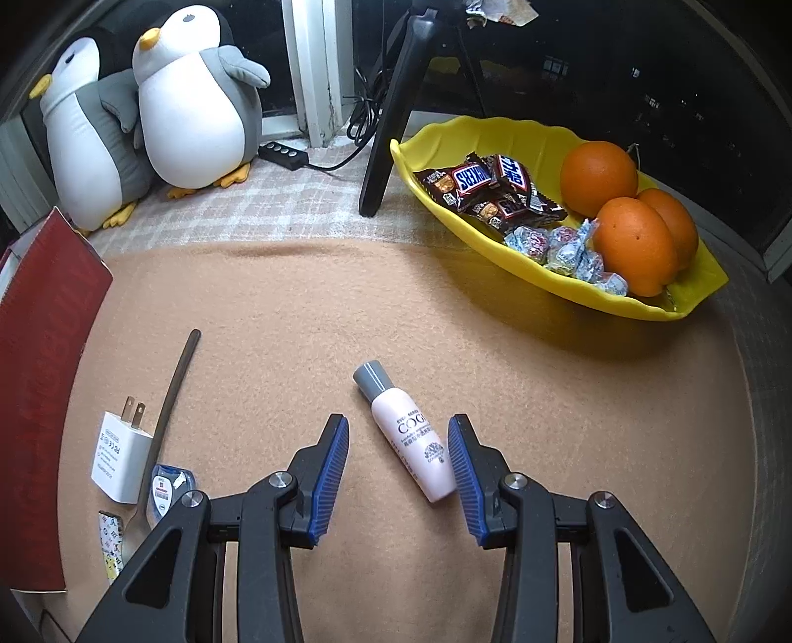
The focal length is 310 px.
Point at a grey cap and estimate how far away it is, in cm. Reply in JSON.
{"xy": [374, 380], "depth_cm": 14.2}
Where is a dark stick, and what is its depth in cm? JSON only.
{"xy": [173, 396], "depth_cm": 14.7}
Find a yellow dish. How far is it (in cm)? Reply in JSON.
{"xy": [495, 134], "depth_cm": 21.5}
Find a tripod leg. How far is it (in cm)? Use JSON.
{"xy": [386, 124], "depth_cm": 16.7}
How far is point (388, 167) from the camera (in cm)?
19.2
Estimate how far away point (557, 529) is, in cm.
6.2
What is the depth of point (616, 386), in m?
0.158
